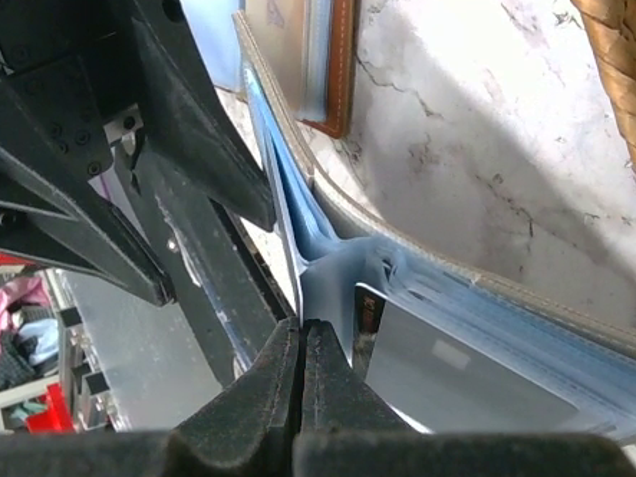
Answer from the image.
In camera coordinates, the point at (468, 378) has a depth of 13.7 cm.
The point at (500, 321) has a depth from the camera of 12.5 cm.
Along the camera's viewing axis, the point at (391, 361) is 14.5 cm out.
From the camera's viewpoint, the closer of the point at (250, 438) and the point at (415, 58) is the point at (250, 438).
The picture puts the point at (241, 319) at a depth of 39.5 cm.
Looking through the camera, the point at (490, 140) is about 19.4 cm away.
